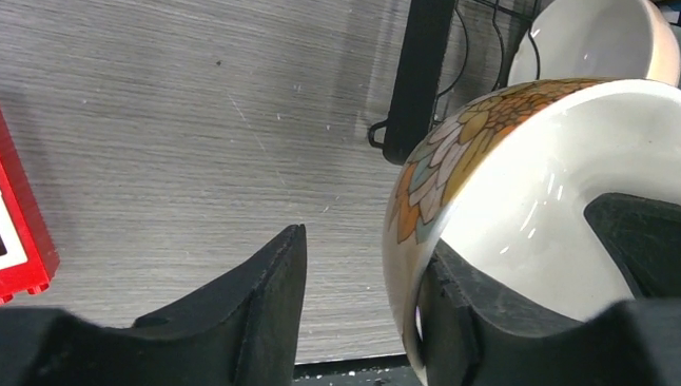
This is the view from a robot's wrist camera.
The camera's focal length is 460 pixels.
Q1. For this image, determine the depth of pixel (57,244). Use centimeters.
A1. Approx. 26.2 cm

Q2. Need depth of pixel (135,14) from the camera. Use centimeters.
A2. Approx. 25.4 cm

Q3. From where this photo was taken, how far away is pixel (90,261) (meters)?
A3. Approx. 0.269 m

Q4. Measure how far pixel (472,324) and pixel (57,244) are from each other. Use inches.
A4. Approx. 10.3 in

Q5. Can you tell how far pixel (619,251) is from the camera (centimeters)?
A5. Approx. 16.2 cm

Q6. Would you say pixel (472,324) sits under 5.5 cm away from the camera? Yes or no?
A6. No

